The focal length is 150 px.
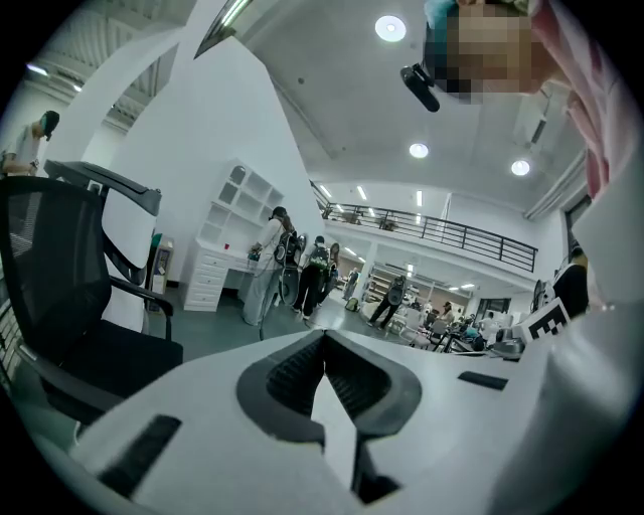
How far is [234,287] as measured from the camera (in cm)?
228.5

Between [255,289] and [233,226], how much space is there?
913 millimetres

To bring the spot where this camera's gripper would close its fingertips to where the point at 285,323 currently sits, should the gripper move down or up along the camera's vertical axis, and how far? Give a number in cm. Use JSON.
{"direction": "down", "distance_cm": 95.2}

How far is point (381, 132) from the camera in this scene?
13.061 feet

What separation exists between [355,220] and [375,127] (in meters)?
3.358

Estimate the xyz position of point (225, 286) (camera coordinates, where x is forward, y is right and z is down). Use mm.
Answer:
(2156, -1521, 483)

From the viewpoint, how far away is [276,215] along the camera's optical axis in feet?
5.827

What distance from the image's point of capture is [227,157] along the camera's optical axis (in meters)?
1.561

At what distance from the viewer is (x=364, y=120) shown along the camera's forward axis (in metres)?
3.774

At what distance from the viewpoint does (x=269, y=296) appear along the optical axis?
70.95 inches

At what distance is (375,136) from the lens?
4229 mm

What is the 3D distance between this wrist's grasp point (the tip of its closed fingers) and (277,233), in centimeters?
170.5

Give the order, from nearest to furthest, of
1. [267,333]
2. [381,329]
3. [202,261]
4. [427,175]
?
[202,261] → [267,333] → [381,329] → [427,175]

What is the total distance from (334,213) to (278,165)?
4373mm

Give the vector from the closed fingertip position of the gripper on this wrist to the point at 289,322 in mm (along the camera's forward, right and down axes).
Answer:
(2101, -507, 980)

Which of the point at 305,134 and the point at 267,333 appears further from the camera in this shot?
the point at 305,134

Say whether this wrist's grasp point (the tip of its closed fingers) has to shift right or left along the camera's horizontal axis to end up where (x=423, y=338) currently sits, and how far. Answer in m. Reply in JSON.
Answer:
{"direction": "right", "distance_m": 1.719}

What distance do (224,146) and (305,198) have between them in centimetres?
174.6

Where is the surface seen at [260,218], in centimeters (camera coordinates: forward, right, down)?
(215.0, -92.2, -56.1)

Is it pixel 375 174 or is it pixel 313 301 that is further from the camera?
pixel 375 174

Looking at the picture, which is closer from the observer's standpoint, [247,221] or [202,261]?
[202,261]

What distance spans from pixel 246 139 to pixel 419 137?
4981 mm

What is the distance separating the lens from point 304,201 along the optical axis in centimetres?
294.8

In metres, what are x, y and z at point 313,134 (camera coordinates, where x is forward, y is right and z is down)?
(4.907, -0.308, -4.701)

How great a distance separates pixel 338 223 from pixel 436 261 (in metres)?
3.414

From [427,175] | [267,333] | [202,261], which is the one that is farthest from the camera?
[427,175]

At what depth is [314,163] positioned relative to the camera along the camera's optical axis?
670.8 centimetres
